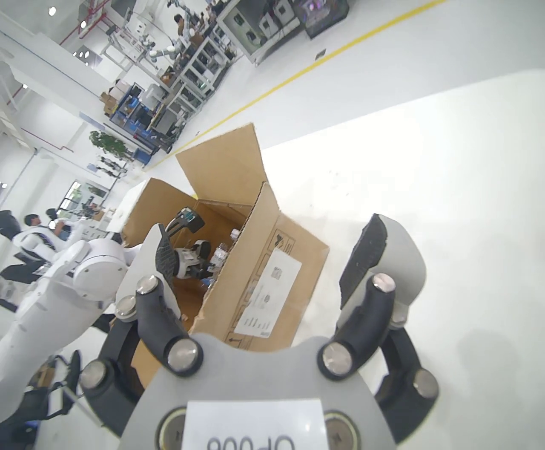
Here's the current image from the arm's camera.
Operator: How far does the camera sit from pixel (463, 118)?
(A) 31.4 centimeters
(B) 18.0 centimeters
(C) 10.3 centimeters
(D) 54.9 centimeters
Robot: A
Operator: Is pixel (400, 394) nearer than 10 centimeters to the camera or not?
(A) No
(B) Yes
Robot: B
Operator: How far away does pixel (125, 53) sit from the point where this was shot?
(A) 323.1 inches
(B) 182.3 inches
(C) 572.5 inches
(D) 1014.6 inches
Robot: B
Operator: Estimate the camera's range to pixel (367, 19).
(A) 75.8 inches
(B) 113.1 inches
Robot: A
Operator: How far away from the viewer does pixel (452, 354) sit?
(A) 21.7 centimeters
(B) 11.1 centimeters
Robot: A
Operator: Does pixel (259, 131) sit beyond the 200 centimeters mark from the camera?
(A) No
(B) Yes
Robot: B
